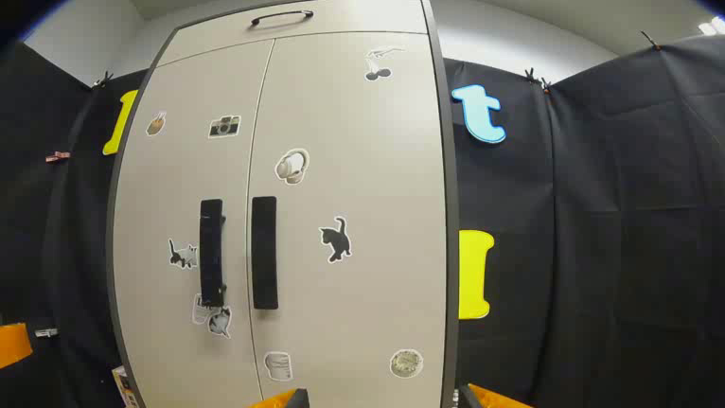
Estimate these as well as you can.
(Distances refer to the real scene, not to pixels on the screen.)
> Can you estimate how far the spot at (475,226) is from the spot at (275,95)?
Approx. 0.801 m.
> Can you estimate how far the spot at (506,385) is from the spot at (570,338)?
Approx. 0.329 m.
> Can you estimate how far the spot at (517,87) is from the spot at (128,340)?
Approx. 1.532 m.
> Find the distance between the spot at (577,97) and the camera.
Approx. 0.843 m.
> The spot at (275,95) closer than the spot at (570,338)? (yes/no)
Yes.
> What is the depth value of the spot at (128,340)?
Approx. 0.334 m.
